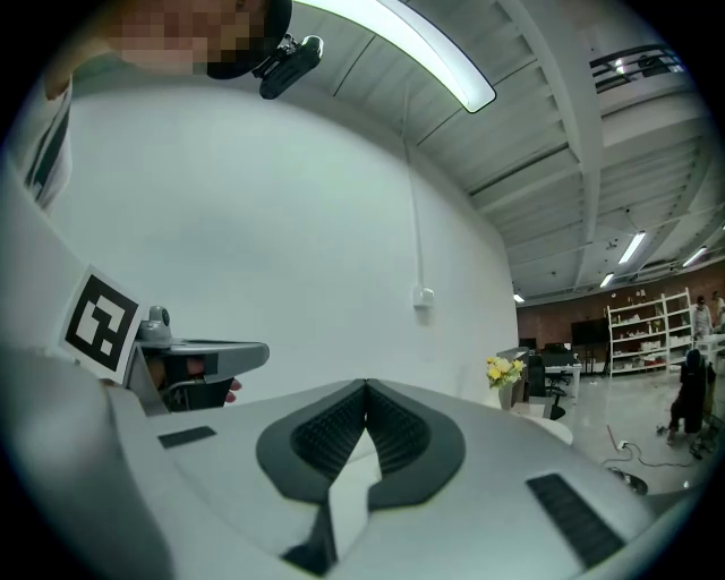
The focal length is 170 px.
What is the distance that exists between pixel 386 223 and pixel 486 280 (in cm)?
109.9

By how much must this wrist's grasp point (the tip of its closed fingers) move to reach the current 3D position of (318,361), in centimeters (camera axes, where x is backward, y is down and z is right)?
(-33.4, 14.1, -12.0)

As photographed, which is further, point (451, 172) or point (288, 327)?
point (451, 172)

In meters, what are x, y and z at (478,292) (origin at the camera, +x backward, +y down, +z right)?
(-1.100, 0.011, 0.816)

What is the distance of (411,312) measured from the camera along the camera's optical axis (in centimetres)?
67.1

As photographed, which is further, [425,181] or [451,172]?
[451,172]

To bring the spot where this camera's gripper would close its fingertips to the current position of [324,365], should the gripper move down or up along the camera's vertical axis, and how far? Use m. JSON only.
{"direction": "down", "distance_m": 0.153}

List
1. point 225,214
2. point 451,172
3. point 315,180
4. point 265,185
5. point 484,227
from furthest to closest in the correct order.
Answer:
point 484,227 > point 451,172 > point 315,180 > point 265,185 > point 225,214

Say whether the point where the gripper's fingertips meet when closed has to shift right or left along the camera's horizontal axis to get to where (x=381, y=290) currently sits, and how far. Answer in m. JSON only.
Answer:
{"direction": "right", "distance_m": 0.064}

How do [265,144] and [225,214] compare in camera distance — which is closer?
[225,214]

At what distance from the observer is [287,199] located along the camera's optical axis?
47.2 cm

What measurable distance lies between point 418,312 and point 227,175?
84.0 centimetres

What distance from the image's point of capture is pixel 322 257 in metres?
0.505

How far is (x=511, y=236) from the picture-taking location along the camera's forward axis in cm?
204.5

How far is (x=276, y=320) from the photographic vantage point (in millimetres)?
404

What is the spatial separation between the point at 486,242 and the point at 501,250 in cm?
63.1

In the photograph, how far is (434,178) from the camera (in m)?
1.090

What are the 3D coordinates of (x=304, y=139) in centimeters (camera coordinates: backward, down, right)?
(-54.3, -62.1, -25.0)

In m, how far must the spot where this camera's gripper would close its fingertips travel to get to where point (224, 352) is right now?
0.103

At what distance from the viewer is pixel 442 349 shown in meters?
0.745

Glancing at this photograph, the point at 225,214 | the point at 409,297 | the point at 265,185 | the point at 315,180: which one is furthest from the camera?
the point at 409,297

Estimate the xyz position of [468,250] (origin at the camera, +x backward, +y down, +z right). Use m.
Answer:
(-1.126, -0.296, 0.757)

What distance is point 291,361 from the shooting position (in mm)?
402

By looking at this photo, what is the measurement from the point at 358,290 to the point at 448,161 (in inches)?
58.42

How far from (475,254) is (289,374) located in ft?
4.699

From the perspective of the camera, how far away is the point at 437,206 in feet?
3.270

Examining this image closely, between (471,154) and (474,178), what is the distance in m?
0.280
